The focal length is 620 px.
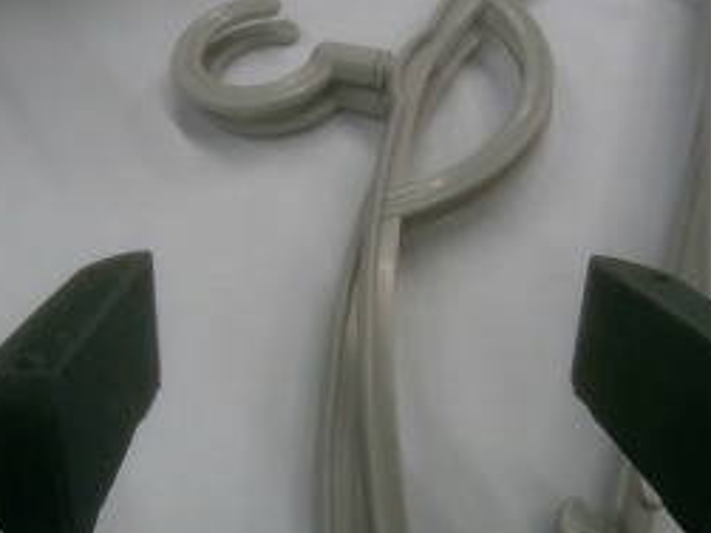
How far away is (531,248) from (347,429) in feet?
0.275

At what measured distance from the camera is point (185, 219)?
0.660 feet

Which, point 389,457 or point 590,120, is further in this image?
point 590,120

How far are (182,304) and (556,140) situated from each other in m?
0.141

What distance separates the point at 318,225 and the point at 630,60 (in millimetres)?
142

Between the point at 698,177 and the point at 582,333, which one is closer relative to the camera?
the point at 582,333

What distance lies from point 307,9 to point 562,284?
0.517 ft

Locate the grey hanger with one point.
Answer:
(383, 276)

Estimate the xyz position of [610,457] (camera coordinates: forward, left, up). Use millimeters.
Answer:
(164, -65, -49)

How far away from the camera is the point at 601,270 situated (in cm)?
9.6

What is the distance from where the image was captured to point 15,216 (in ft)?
0.658

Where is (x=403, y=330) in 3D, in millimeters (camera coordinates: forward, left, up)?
(182, -14, -18)

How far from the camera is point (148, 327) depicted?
0.303ft

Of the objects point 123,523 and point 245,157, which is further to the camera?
point 245,157

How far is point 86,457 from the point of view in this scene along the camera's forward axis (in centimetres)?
7.1

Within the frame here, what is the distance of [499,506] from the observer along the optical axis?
15.7 centimetres

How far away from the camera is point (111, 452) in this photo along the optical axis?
0.078m

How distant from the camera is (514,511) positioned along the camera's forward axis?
15.6 cm
